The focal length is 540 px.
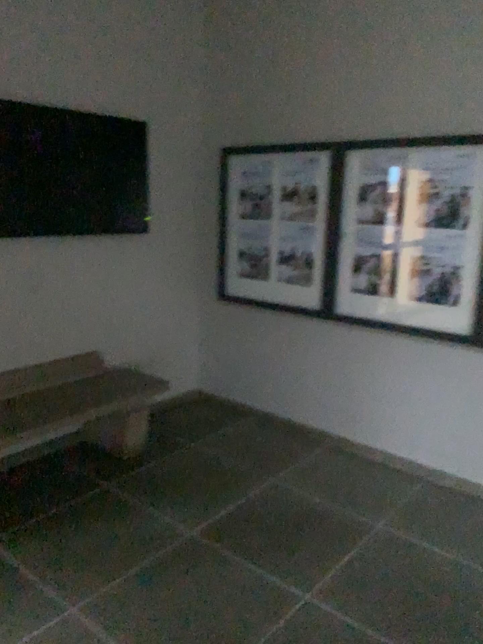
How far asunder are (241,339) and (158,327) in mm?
645

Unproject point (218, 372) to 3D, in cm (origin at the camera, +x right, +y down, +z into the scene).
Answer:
(-18, 47, 441)

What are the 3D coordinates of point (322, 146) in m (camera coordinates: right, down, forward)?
(0.53, -1.09, 3.50)

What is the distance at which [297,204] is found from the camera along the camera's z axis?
3695 millimetres

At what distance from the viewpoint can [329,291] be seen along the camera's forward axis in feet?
11.9

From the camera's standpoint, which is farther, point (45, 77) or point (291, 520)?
point (45, 77)

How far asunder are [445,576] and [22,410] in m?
2.31

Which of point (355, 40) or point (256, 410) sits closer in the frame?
point (355, 40)

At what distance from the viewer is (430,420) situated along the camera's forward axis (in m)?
3.29

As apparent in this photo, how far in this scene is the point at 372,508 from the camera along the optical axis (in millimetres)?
2961

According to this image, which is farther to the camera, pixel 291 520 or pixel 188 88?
pixel 188 88

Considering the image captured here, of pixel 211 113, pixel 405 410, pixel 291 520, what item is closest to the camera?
pixel 291 520

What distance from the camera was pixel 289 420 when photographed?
13.1 ft

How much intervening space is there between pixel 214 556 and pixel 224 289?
2150 mm

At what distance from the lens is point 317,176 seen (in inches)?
140

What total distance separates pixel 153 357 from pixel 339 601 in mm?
2295

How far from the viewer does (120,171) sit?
3.50 m

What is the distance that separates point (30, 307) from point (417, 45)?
2.68 m

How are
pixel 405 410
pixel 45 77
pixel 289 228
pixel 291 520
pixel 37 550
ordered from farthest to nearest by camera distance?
1. pixel 289 228
2. pixel 405 410
3. pixel 45 77
4. pixel 291 520
5. pixel 37 550

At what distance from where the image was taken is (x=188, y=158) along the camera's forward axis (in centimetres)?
406

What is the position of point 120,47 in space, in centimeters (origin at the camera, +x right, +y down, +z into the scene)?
(-76, -169, 343)

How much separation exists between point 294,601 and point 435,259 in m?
1.96

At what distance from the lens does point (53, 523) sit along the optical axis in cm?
273
